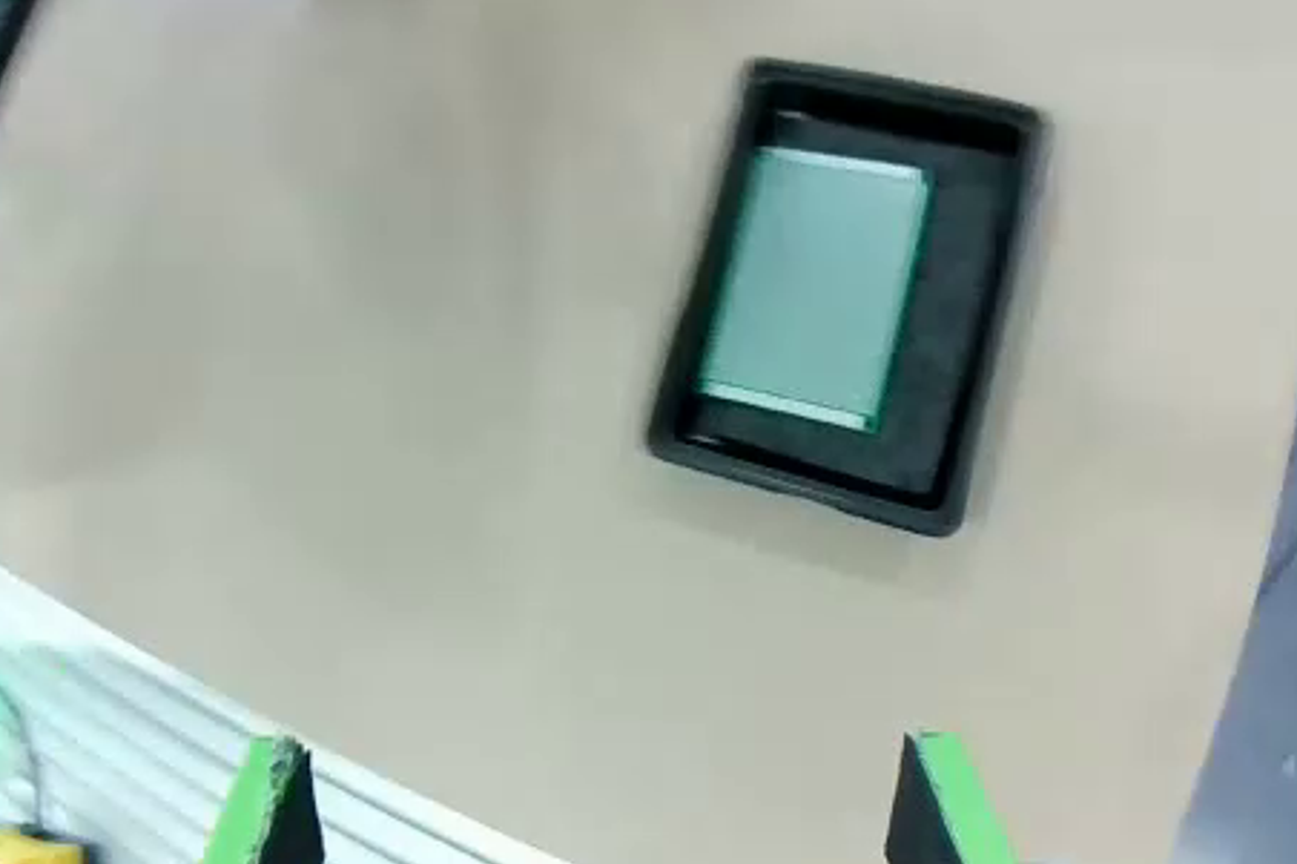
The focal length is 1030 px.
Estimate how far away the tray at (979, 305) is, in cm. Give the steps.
Physical span ~ 13.2 cm
Edge pixels: (703, 246), (996, 328)
Span in pixels = sqrt((996 - 703)**2 + (328 - 246)**2) = 304 px
Depth = focal length * physical span / span in pixels = 1030 * 13.2 / 304 = 44.7 cm
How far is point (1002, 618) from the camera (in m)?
0.407
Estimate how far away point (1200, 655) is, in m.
0.373
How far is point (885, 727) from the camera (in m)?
0.420
